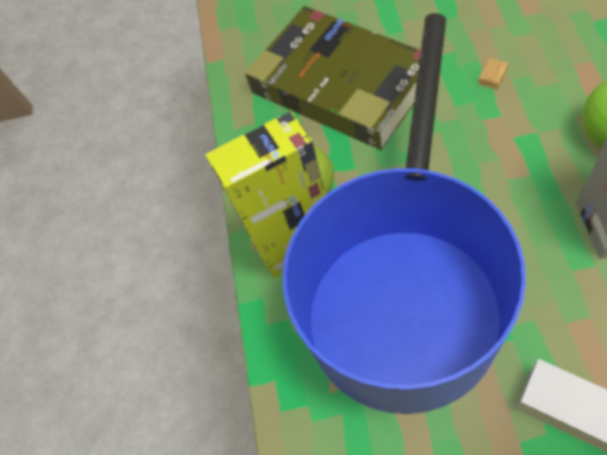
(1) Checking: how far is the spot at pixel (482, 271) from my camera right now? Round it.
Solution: 57 cm or so.
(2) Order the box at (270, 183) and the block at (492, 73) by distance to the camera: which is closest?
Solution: It looks like the box is nearer.
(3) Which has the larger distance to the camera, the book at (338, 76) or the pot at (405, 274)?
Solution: The book is more distant.
